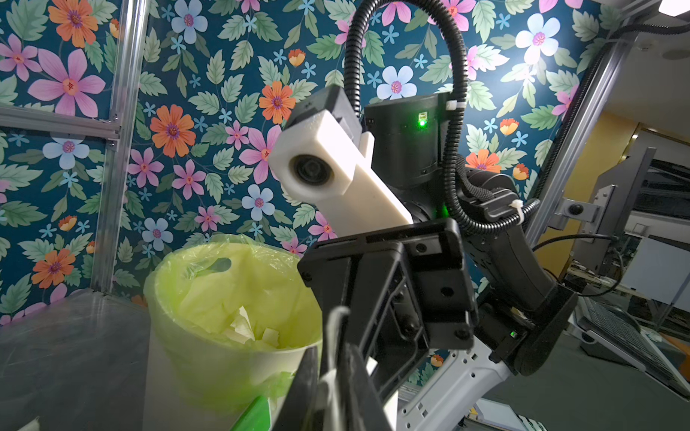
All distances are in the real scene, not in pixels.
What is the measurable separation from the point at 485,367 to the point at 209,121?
712 millimetres

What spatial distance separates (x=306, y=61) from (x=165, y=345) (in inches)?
22.23

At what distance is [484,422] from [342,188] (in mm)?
864

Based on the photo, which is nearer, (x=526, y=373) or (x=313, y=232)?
(x=526, y=373)

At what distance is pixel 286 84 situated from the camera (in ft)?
1.916

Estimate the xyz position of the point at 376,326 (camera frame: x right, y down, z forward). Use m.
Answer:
(0.014, 0.048, 0.117)

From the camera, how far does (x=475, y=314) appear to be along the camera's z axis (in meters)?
0.151

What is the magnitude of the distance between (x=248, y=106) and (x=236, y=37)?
0.467ft

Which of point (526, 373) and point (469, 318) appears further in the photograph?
point (526, 373)

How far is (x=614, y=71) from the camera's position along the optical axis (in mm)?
544

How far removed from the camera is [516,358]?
1.117ft

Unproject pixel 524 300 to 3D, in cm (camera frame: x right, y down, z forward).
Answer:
(21.3, 9.4, 30.8)

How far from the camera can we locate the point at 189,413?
0.884 feet

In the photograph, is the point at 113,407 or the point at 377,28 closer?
the point at 113,407

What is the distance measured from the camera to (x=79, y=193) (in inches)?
22.09

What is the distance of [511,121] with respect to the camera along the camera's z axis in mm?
586

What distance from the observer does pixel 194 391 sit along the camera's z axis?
10.34 inches

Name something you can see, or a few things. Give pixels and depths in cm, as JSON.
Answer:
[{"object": "thin white paper receipt slip", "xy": [333, 340], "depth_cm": 11.1}]
